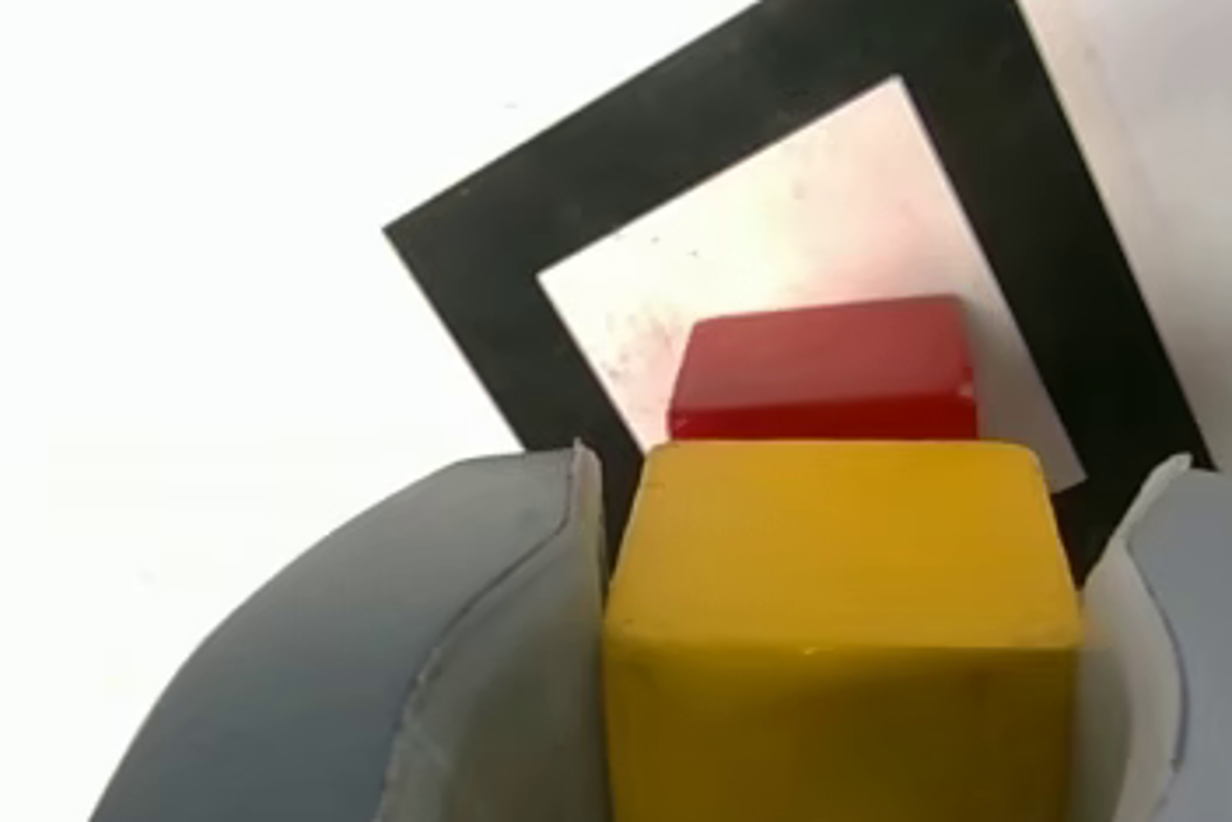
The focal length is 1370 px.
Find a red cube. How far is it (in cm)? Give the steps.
Location: (824, 376)
Edges: (680, 367), (974, 367)
Size in pixels = 974 - 680 = 294 px
True size ≈ 4.1 cm
Depth = focal length * true size / size in pixels = 1370 * 4.1 / 294 = 19.1 cm
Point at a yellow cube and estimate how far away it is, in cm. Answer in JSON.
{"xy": [838, 704], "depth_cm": 11.0}
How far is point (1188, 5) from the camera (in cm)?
18.1
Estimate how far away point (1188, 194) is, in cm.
19.3
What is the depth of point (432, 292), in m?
0.219
